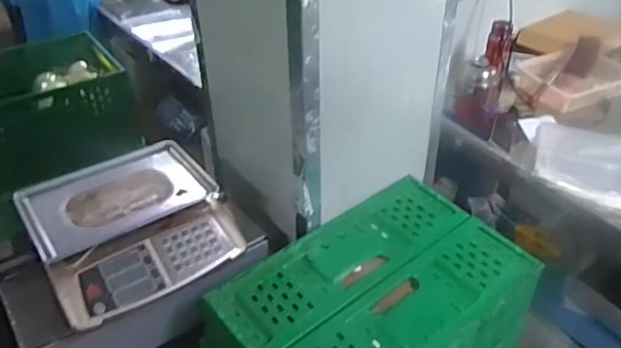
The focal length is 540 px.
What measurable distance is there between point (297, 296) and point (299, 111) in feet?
1.213

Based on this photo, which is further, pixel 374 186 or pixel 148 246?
pixel 374 186

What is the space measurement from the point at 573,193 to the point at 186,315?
101.1cm

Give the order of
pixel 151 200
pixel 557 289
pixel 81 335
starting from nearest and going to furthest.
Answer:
pixel 81 335
pixel 151 200
pixel 557 289

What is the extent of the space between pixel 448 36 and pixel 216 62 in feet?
1.781

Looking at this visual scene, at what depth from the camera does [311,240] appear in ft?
3.998

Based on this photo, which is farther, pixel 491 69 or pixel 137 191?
pixel 491 69

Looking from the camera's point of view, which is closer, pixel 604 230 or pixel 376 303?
pixel 376 303

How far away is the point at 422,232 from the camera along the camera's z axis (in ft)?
4.045

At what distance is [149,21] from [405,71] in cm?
183.6

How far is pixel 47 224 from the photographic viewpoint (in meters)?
1.137

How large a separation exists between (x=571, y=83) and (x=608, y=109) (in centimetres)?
20.3

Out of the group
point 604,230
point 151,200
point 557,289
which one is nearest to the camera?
point 151,200

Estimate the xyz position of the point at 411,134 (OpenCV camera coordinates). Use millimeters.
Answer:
(258, -100, 1347)

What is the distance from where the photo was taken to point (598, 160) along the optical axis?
5.006 feet

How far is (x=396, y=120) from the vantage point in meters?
1.302

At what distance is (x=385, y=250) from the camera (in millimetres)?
1202

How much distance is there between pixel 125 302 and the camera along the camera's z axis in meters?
1.049

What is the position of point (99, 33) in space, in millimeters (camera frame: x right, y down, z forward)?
(-949, -642, 2503)

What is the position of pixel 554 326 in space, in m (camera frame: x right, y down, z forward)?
(0.780, 0.487, 1.685)

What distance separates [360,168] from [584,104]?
101.5 cm

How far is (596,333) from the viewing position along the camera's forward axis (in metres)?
1.552

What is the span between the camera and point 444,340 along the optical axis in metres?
1.022
